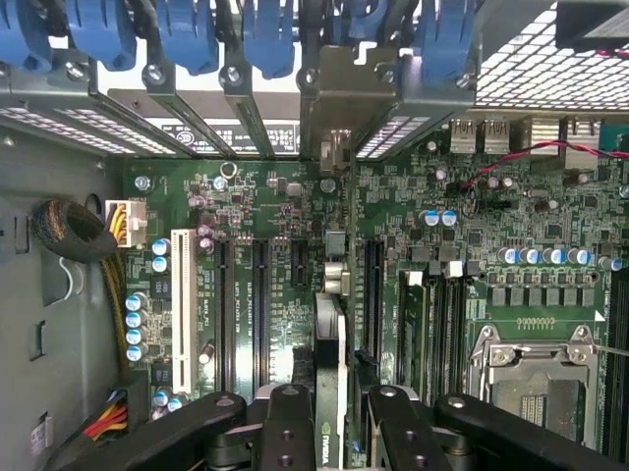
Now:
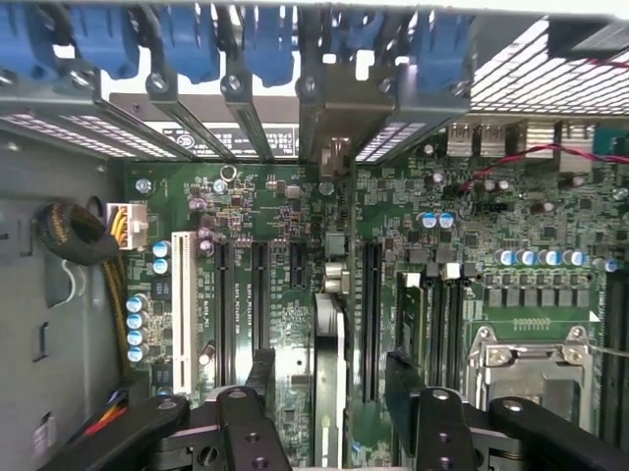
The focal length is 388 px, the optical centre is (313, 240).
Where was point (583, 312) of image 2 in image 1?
[588, 311]
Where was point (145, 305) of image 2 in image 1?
[145, 304]
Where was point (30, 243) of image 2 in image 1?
[27, 240]
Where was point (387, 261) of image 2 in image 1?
[389, 259]
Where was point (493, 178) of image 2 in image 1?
[497, 175]
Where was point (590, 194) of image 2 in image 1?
[595, 192]
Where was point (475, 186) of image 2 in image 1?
[478, 184]
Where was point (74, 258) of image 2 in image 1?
[71, 256]
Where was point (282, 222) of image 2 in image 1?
[283, 219]
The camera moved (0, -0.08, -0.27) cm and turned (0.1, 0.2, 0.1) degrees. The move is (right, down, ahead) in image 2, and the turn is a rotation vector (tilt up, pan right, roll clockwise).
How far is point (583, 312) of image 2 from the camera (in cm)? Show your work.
In image 1: (588, 311)
Lens distortion: small
With the camera's turn undone = (588, 311) rotated by (-0.1, -0.2, -0.1) degrees = (586, 311)
Parallax in x = 586 - 583 = 3 px, too small to triangulate
Depth by eye: about 22.3 cm
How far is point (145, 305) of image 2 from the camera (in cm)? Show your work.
In image 1: (145, 304)
Lens distortion: small
With the camera's turn undone = (145, 304) rotated by (-0.1, -0.2, -0.1) degrees = (143, 305)
Parallax in x = 143 - 145 = -2 px, too small to triangulate
Depth by eye: about 20.9 cm
